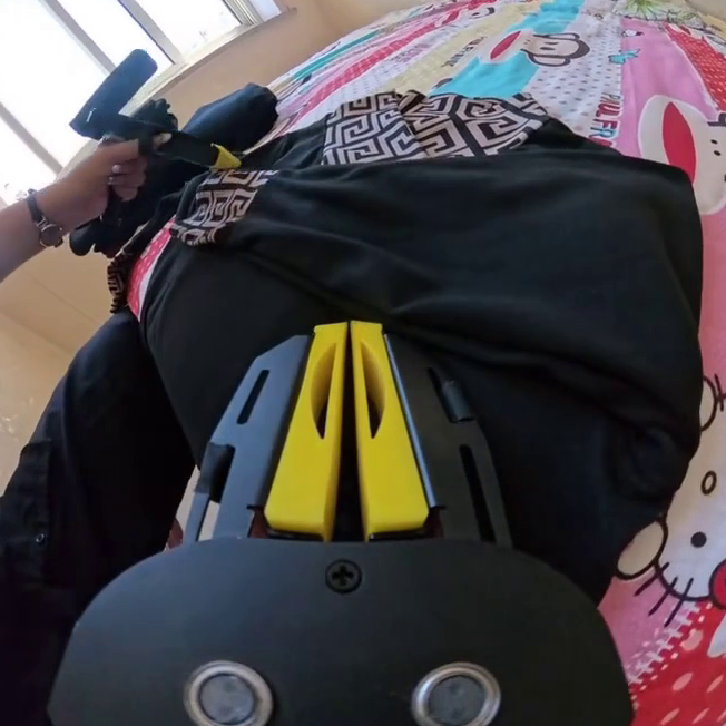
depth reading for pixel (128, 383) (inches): 12.0
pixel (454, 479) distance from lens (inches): 2.7
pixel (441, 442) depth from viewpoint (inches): 3.0
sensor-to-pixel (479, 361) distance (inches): 4.3
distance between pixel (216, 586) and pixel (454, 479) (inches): 2.1
